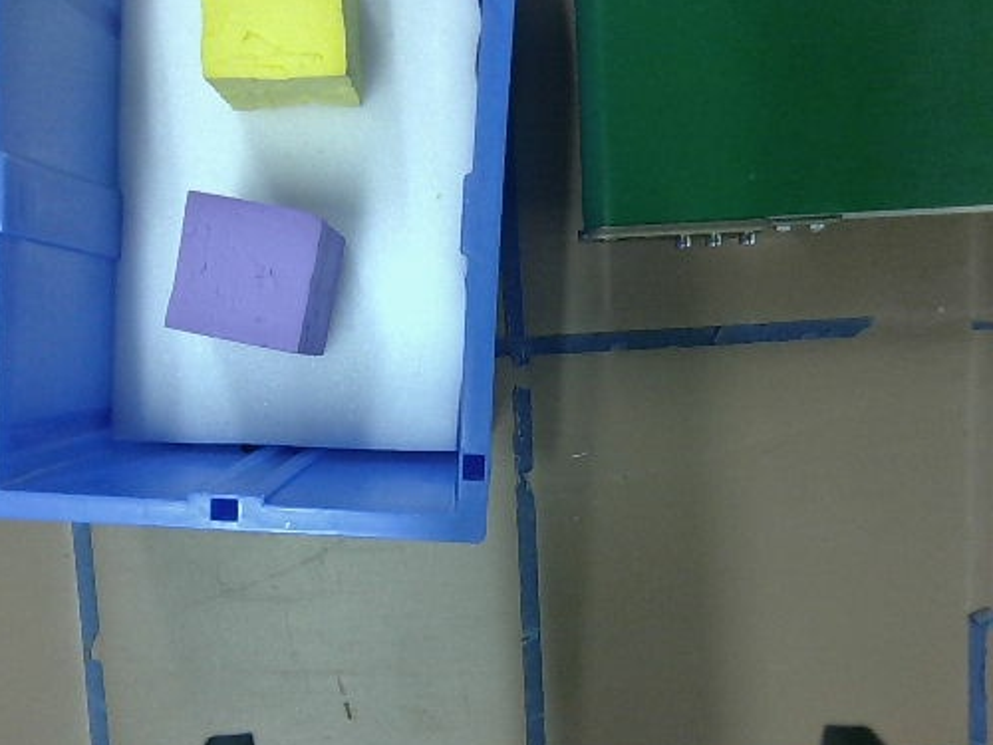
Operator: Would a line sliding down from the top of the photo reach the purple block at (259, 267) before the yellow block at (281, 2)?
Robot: no
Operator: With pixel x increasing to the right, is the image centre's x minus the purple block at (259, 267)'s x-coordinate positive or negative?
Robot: positive
